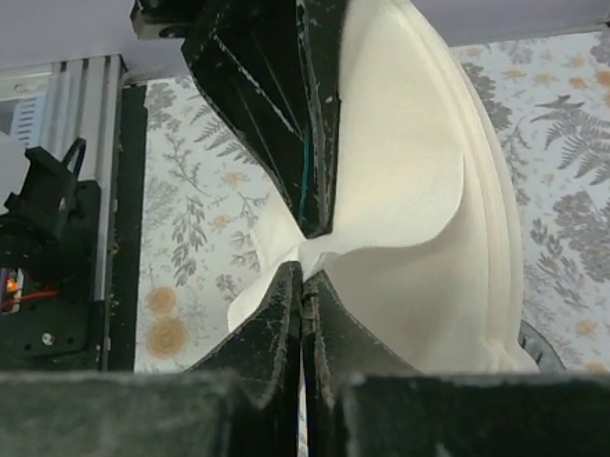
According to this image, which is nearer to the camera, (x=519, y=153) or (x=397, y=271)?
(x=397, y=271)

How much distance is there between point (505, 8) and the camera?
74.9cm

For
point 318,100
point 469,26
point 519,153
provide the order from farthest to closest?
point 469,26, point 519,153, point 318,100

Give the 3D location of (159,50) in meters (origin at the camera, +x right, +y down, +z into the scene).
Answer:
(-0.197, -0.242, 0.728)

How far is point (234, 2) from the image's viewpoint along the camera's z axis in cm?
17.3

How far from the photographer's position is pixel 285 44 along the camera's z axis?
181 millimetres

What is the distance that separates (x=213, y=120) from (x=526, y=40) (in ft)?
1.403

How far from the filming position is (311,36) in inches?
6.32

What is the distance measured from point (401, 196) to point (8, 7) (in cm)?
67.2

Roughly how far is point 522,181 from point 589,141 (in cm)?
10.6

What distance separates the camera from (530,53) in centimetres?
69.9

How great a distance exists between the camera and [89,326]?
0.523 m

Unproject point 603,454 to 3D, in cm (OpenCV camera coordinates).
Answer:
(1.7, 1.3, 3.2)

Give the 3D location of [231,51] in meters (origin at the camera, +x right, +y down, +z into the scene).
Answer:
(-0.026, -0.063, 0.190)

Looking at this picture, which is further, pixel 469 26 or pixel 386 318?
pixel 469 26

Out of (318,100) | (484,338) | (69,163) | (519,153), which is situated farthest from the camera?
(519,153)

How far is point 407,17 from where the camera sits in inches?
5.98

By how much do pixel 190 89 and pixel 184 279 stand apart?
269 millimetres

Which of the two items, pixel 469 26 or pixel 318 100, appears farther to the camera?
pixel 469 26

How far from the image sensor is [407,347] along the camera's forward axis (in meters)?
0.159

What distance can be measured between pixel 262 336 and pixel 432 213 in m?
0.074

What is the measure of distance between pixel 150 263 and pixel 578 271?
17.17 inches

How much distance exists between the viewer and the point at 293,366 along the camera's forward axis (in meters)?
0.083
